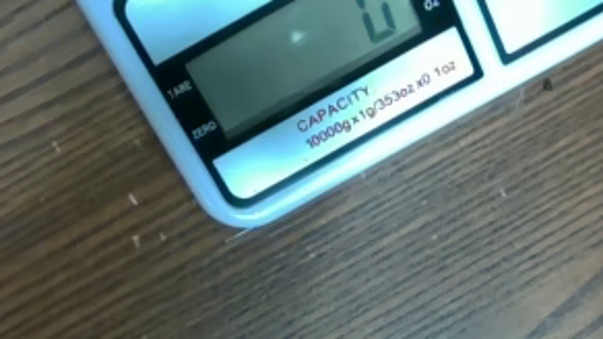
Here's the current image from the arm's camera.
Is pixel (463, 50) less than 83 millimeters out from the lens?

No.

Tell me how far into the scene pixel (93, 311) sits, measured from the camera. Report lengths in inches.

7 inches.

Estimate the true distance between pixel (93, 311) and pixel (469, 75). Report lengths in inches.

4 inches.

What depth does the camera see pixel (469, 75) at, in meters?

0.16 meters.

